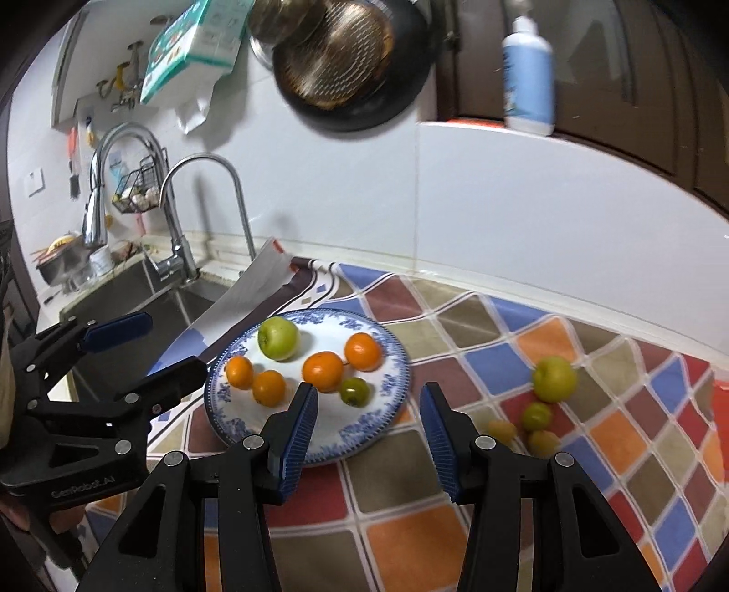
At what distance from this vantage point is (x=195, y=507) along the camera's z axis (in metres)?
0.054

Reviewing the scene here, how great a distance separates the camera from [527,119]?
217 millimetres

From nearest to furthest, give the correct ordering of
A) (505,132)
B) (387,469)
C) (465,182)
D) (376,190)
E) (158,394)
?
(158,394), (387,469), (505,132), (465,182), (376,190)

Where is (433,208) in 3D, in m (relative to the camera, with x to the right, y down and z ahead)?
(0.081, -0.131, 0.329)

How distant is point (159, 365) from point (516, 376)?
0.467m

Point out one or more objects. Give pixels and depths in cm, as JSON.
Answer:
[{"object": "checked cloth", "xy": [416, 548], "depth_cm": 14.6}, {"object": "green apple", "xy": [278, 339], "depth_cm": 28.8}, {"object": "blue-and-white plate", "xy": [392, 387], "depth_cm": 26.3}, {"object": "small green fruit", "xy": [354, 391], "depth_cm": 24.7}]

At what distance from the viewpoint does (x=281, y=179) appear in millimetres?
407

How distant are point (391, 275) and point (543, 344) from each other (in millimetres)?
222

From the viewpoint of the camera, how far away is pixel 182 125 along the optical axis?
36.0 cm

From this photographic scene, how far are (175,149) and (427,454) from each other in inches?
31.28

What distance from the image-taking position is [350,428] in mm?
229

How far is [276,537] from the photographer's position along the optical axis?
153 millimetres

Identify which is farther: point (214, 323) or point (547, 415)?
point (214, 323)

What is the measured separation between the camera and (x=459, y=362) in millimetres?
300

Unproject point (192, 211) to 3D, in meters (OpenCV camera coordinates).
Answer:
(-0.445, -0.258, 0.575)

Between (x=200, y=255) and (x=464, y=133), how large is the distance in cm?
64.3

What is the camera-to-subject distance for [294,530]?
159 mm

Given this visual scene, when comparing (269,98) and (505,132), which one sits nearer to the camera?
(505,132)
